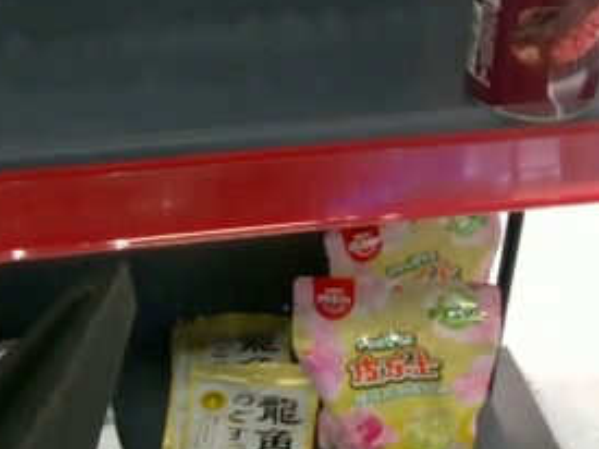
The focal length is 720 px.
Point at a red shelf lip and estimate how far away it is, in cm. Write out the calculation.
Position in the image: (14, 214)
Edge pixels: (154, 161), (162, 245)
Size in pixels = √((162 − 154)² + (245 − 161)²) = 84 px
True size ≈ 4.0 cm
Depth = focal length × true size / size in pixels = 720 × 4.0 / 84 = 34.3 cm
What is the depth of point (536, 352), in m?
1.48
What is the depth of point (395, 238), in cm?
58.6
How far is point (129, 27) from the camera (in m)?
0.44
